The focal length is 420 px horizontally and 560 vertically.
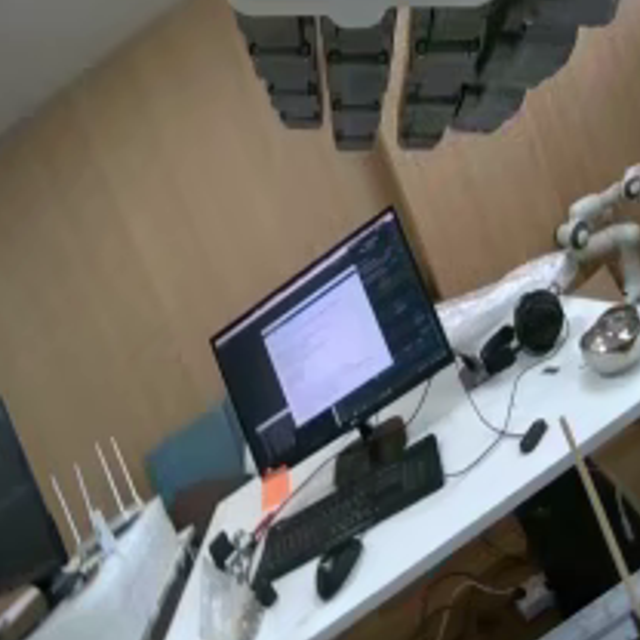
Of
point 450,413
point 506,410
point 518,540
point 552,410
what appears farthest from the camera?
point 518,540

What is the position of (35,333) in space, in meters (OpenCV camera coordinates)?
(-1.896, 0.069, 2.853)

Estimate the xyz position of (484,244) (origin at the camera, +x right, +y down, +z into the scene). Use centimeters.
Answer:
(99.5, -34.4, 250.9)

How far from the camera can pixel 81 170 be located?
2761 millimetres

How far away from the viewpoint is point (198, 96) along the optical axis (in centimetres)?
268.5

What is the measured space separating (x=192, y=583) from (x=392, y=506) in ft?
2.063

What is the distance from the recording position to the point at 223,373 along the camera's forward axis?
3.689ft

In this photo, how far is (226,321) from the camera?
109.62 inches

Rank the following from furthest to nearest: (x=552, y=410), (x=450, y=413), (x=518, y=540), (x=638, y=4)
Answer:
(x=638, y=4)
(x=518, y=540)
(x=450, y=413)
(x=552, y=410)

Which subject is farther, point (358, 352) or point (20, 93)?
point (20, 93)

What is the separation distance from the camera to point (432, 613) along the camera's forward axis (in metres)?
1.594

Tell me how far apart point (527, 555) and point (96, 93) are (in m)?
3.064

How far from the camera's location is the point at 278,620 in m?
0.785

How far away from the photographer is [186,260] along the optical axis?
2768mm

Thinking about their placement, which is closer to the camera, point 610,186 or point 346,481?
point 346,481

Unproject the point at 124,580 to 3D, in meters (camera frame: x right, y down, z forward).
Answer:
(-0.523, 0.525, 1.147)

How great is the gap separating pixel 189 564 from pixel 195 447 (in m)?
1.352

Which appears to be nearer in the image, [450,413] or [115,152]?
[450,413]

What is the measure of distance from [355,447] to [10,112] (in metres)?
2.845

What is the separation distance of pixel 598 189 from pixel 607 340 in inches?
92.51

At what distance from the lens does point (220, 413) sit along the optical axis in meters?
2.686

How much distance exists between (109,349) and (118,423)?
1.242 ft

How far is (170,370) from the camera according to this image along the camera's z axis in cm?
282.0
